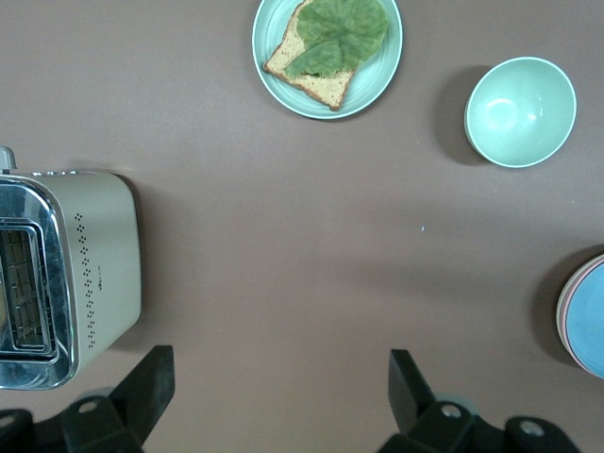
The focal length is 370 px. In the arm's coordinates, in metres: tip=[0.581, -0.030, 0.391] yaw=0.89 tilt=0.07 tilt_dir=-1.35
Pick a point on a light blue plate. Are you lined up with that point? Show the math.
Light blue plate: at (374, 75)
Going straight down, the gripper lands at: (310, 233)
Offset right in the image: about 0.092 m
Offset up in the image: about 0.221 m
Image right, in the arm's axes = (cos(yaw), sin(yaw)) = (cos(0.89), sin(0.89)) = (0.629, 0.777)
Image up, in the arm's axes = (-sin(yaw), cos(yaw)) = (-0.777, 0.629)
Move = offset right * image right + offset up * image up = 0.092 * (0.629, 0.777) + 0.221 * (-0.777, 0.629) = (-0.114, 0.210) m
Goal = tip + move = (0.581, -0.030) + (-0.114, 0.210) = (0.467, 0.180) m
Distance to move = sqrt((-0.114)^2 + 0.210^2) = 0.239 m
Lined up (within 0.02 m)? 0.239 >= 0.02, so no
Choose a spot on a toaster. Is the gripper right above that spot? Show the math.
Toaster: at (70, 254)
Going straight down, the gripper lands at: (310, 233)
Offset right in the image: about -0.261 m
Offset up in the image: about 0.006 m (as if seen from straight overhead; perspective puts the point's pixel below the landing spot)
Image right, in the arm's axes = (cos(yaw), sin(yaw)) = (cos(0.89), sin(0.89)) = (0.629, 0.777)
Image up, in the arm's axes = (-sin(yaw), cos(yaw)) = (-0.777, 0.629)
Move = offset right * image right + offset up * image up = -0.261 * (0.629, 0.777) + 0.006 * (-0.777, 0.629) = (-0.169, -0.199) m
Goal = tip + move = (0.581, -0.030) + (-0.169, -0.199) = (0.412, -0.229) m
Distance to move = sqrt((-0.169)^2 + (-0.199)^2) = 0.261 m
Lined up (within 0.02 m)? 0.261 >= 0.02, so no
